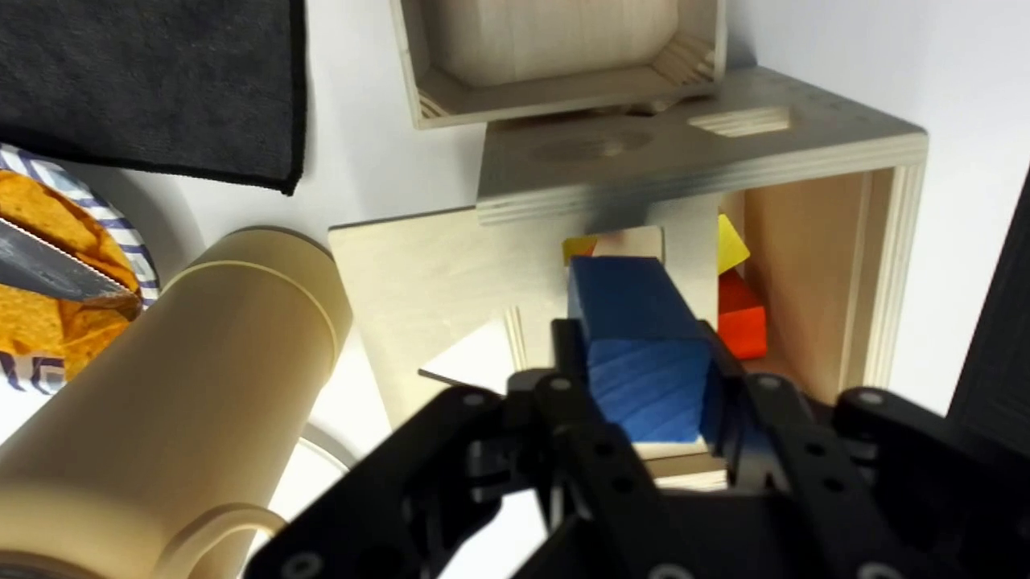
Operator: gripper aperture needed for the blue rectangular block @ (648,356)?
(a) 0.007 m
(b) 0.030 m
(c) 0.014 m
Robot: b
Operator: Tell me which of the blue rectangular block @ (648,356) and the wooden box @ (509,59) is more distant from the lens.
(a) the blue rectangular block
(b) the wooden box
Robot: b
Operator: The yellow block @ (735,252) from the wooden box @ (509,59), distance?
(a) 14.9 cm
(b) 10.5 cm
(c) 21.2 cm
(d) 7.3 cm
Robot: a
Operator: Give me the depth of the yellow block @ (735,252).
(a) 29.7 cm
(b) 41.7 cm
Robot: a
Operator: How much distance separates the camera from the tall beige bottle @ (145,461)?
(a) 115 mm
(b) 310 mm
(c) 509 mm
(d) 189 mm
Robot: d
